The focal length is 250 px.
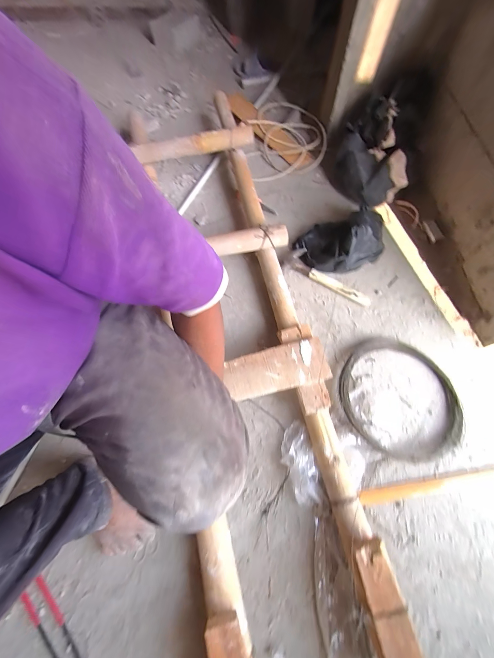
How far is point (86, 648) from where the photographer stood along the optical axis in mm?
468

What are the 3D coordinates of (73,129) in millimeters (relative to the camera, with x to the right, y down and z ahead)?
(-90, -103, 131)

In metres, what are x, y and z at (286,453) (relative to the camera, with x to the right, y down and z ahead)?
(0.088, 0.282, 0.574)

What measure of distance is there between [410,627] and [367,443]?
275 mm

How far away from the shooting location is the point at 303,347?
592 millimetres

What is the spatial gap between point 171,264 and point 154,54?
1.704 m

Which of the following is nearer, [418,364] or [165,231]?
[165,231]

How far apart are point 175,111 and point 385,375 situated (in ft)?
4.328

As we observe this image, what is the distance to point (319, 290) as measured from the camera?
749 millimetres

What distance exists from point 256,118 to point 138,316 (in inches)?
42.02

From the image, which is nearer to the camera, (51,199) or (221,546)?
(51,199)

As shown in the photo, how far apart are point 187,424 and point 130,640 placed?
0.553 meters

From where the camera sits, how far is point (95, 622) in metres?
0.487

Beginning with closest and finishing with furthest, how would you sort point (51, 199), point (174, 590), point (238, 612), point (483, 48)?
point (51, 199) < point (238, 612) < point (174, 590) < point (483, 48)

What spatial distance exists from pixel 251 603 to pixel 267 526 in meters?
0.128

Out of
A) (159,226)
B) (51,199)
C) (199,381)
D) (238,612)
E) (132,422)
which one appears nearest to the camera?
(51,199)

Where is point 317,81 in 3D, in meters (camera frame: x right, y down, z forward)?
(0.293, -1.037, 1.061)

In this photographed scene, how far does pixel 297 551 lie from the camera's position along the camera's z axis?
20.84 inches

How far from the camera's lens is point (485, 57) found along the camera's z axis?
571 millimetres

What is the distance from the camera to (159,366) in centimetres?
30.8

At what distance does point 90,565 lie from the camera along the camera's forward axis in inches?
20.26

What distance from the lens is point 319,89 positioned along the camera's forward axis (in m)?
1.097

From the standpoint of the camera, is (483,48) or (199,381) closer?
(199,381)
